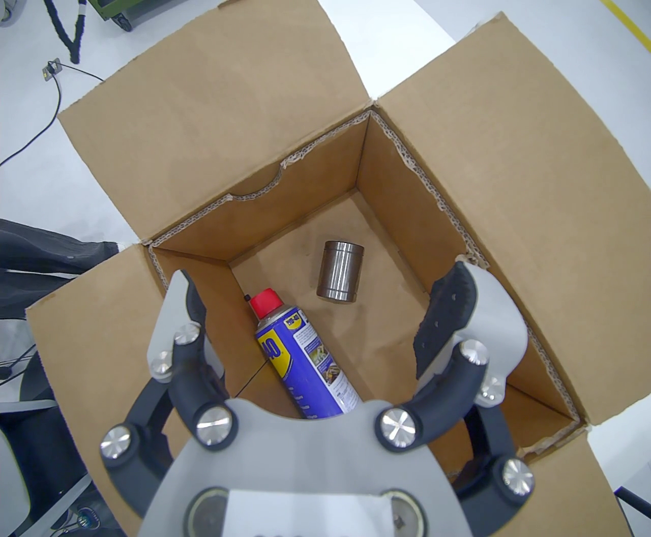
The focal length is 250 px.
Of the spray can at (x=305, y=361) and the spot at pixel (x=89, y=322), which has the smaller depth?
Answer:
the spot at pixel (x=89, y=322)
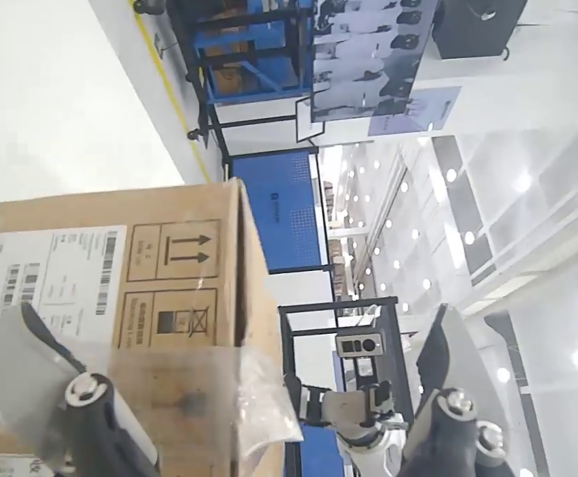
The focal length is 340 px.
Of the box at (x=80, y=310) and the spot at pixel (x=445, y=208), which has the smaller depth?
Answer:
the box at (x=80, y=310)
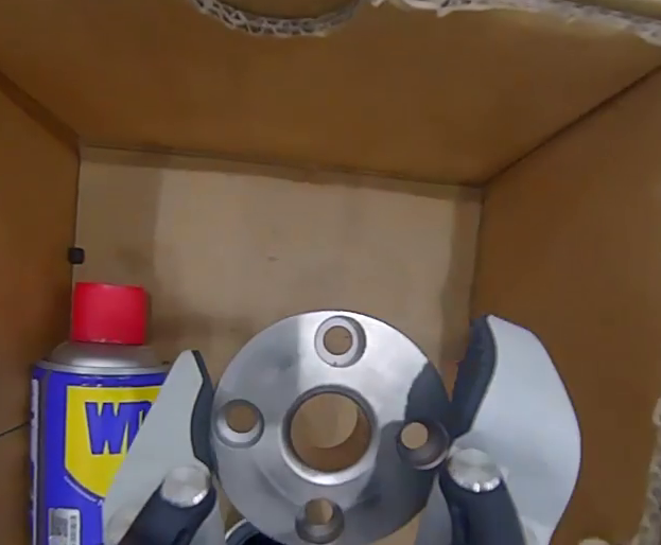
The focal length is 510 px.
Of the spot at pixel (x=394, y=443) and the spot at pixel (x=153, y=330), which has the smaller depth?
Answer:
the spot at pixel (x=394, y=443)
